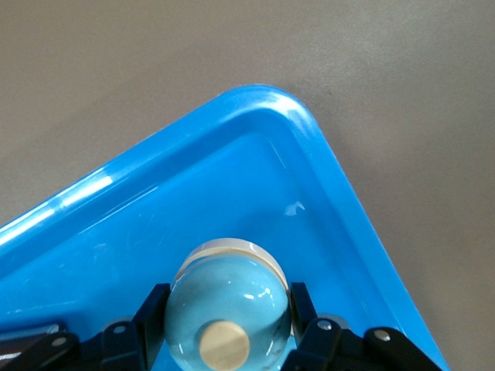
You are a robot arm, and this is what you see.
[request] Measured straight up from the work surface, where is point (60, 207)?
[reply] approx. 0.034 m
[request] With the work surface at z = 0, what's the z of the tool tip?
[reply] approx. 0.039 m
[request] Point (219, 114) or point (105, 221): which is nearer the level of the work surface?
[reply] point (105, 221)
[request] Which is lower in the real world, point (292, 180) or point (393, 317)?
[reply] point (292, 180)
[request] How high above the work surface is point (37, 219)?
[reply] approx. 0.034 m
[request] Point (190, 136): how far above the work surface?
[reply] approx. 0.033 m
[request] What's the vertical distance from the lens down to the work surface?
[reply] approx. 0.195 m
